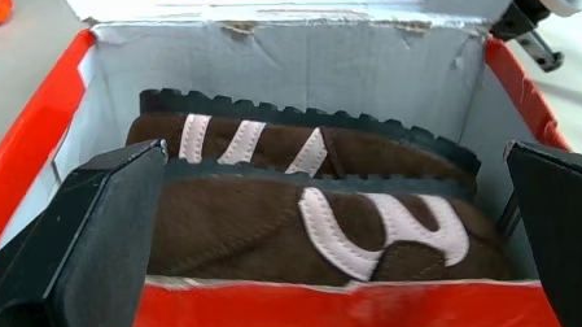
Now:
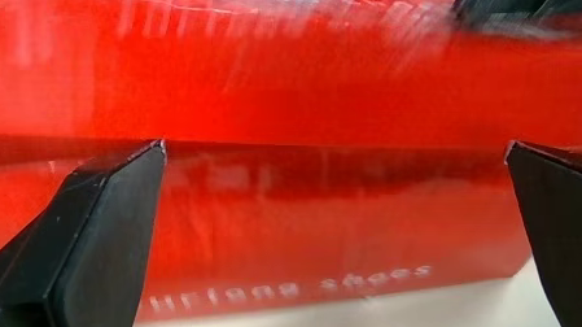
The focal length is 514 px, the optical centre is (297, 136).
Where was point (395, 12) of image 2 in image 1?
moved
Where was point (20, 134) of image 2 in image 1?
out of view
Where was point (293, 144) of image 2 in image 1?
moved
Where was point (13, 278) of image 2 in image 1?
on the gripper
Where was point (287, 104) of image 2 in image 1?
moved
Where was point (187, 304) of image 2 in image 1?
out of view
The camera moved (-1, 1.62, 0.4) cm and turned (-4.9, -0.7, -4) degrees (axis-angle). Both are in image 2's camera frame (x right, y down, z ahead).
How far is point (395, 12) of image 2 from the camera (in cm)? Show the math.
Same point in image 1: it moved, so can't triangulate
Depth by eye ≈ 12.2 cm
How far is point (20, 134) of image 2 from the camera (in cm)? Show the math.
Same point in image 1: out of view, so can't triangulate
Depth by eye ≈ 10.6 cm
